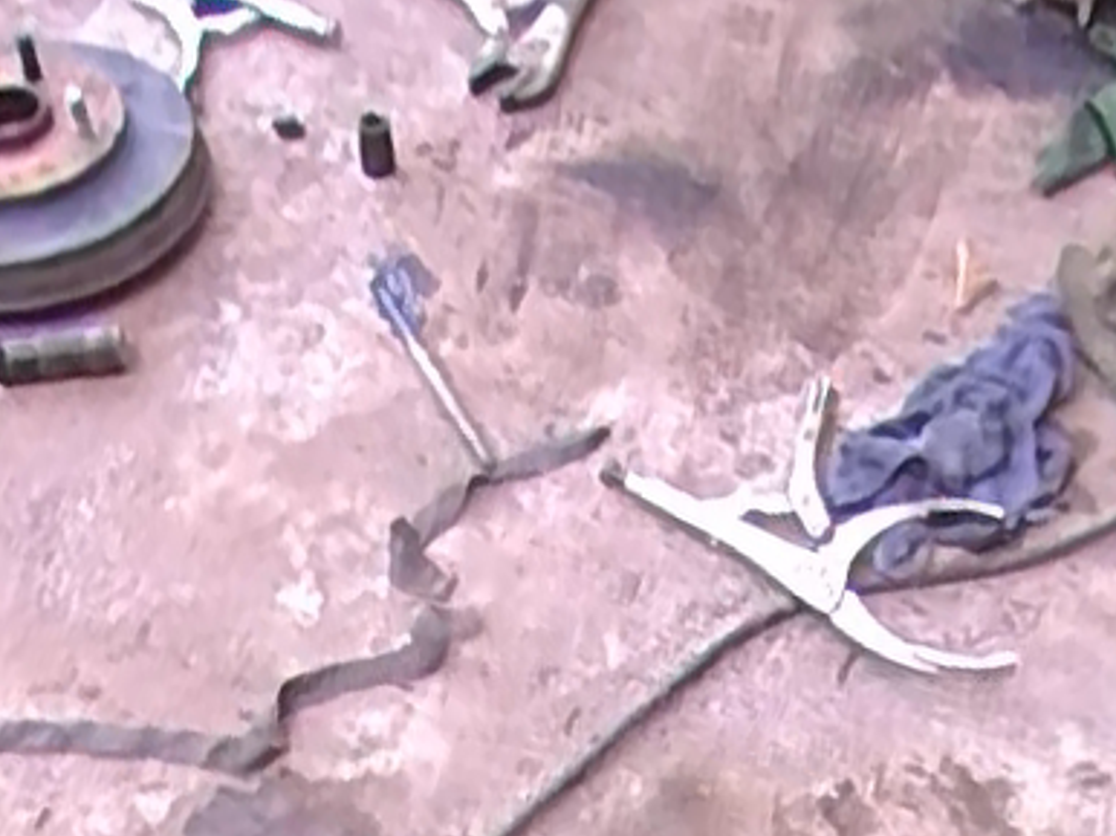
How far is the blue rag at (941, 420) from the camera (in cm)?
95.1
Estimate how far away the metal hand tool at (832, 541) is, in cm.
92.0
